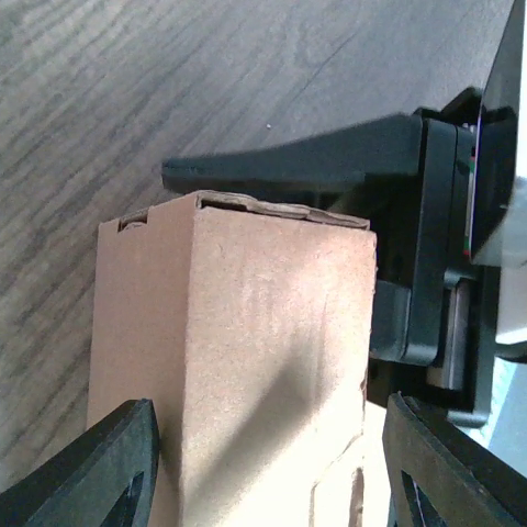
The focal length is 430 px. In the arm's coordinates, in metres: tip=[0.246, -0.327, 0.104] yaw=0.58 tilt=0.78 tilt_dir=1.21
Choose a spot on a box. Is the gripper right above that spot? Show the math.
Box: pixel (234, 299)
Going straight down, the gripper lands at: (266, 421)
Offset right in the picture: about -0.007 m
Offset up in the picture: about 0.028 m
Picture right, in the arm's axes = (cos(yaw), sin(yaw)) = (cos(0.58), sin(0.58)) = (0.836, 0.548)
Picture up, in the arm's axes = (-sin(yaw), cos(yaw)) = (-0.548, 0.836)
Move = offset right * picture right + offset up * picture up = -0.007 * (0.836, 0.548) + 0.028 * (-0.548, 0.836) = (-0.021, 0.020) m
Goal = tip + move = (0.246, -0.327) + (-0.021, 0.020) = (0.225, -0.307) m
Distance to move = sqrt((-0.021)^2 + 0.020^2) = 0.029 m
Lined up (within 0.02 m)? 0.029 >= 0.02, so no
